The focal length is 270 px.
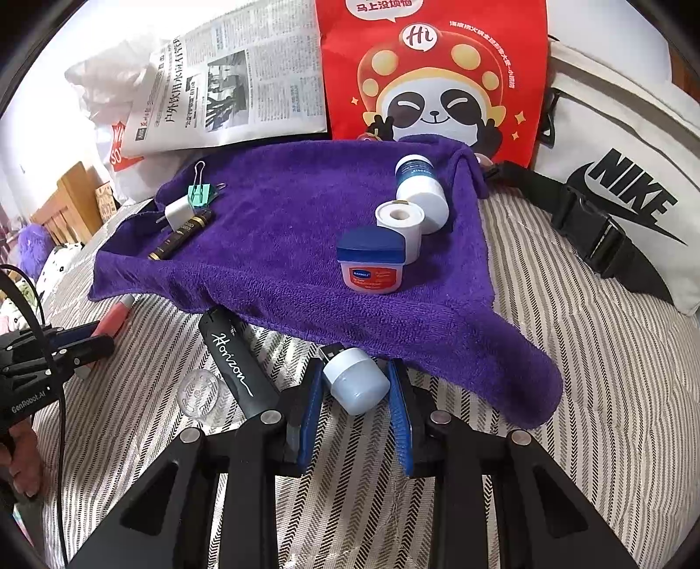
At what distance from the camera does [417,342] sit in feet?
0.362

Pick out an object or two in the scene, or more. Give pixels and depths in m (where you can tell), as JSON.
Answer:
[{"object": "white Nike bag", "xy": [621, 184]}, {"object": "small pale-blue capped USB stick", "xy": [357, 381], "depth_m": 0.104}, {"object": "clear round cap", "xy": [199, 392]}, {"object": "white cap", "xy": [400, 221], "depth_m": 0.148}, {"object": "small blue-lidded jar", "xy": [372, 263], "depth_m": 0.135}, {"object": "purple towel", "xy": [280, 245], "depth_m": 0.191}]

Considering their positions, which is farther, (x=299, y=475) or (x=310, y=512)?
(x=310, y=512)

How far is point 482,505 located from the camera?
0.042m

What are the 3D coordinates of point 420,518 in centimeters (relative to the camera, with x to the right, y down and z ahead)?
(2.7, 9.0, 8.1)

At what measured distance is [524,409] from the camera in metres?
0.096

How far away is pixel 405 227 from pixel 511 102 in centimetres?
19.6

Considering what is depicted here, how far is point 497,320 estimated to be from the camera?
9.5 centimetres

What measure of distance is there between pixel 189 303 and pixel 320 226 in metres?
0.112

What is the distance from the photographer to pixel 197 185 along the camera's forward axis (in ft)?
0.824

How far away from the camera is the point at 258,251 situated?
0.189m

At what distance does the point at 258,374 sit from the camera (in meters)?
0.117

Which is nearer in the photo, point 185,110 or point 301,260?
point 301,260

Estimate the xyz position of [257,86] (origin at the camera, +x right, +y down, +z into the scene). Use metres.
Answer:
(-0.112, -0.243, 0.224)

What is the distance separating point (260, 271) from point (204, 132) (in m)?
0.231

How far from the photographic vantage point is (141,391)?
12.4 cm

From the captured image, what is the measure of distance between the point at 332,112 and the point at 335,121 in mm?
11

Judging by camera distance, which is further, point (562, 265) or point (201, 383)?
point (562, 265)
